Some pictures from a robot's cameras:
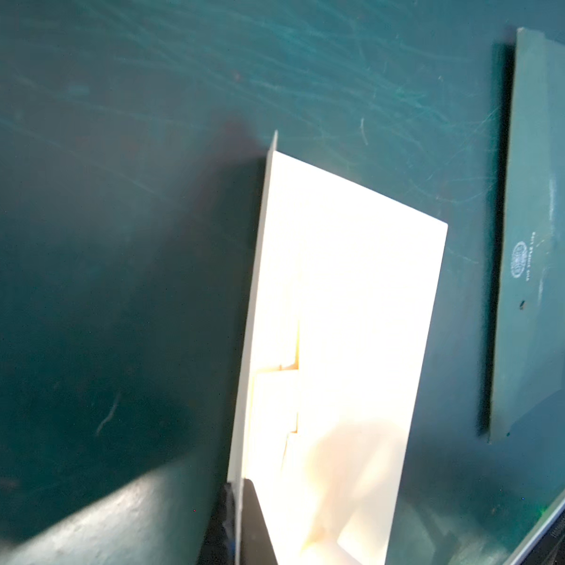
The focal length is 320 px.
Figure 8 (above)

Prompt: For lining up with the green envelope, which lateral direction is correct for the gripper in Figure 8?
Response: right

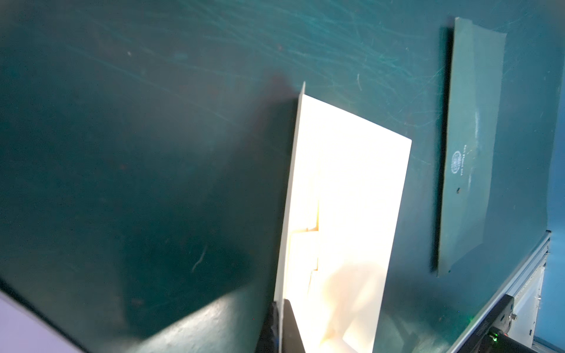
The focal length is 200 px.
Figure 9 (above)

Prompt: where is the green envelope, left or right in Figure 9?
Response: right

